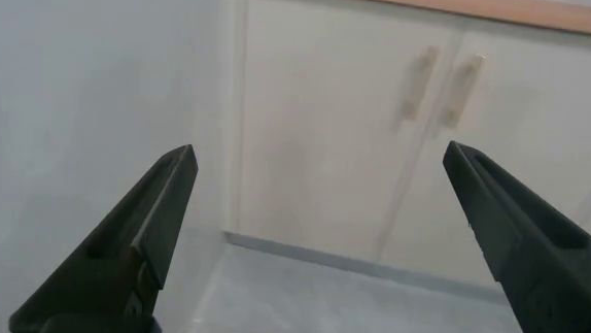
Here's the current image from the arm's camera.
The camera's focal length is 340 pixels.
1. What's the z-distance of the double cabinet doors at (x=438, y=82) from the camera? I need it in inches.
25.7 in
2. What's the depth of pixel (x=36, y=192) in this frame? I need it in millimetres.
328 mm
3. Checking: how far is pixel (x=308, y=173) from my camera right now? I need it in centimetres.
81.6 cm
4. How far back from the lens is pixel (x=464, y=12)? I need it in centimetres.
57.6 cm
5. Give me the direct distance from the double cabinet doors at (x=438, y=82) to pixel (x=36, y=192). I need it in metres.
0.655 m
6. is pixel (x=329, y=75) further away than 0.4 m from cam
Yes
